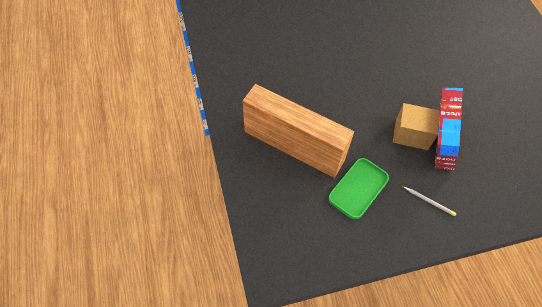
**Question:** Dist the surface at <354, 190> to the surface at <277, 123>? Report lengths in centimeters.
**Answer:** 21.1 centimeters

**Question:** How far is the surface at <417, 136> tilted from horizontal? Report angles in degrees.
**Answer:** 90 deg

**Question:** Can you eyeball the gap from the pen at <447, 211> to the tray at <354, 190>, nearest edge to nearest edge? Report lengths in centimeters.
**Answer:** 3.0 centimeters

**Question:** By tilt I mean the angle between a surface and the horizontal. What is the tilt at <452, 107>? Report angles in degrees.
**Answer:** 15 deg

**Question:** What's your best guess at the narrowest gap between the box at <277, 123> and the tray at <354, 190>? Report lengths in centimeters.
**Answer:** 1.4 centimeters

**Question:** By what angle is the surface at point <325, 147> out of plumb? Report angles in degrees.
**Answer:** 0 deg

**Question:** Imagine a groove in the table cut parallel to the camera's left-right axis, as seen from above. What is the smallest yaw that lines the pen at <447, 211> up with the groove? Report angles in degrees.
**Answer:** 33 deg

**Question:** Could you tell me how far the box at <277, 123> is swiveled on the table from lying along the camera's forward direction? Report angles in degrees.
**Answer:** 61 deg

